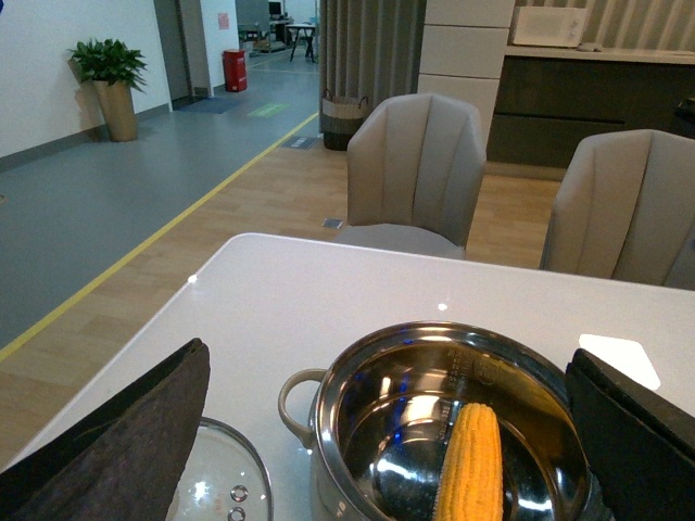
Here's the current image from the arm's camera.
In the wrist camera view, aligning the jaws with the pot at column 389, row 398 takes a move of 35 millimeters right and 275 millimeters down.
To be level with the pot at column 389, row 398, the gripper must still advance 244 millimeters.
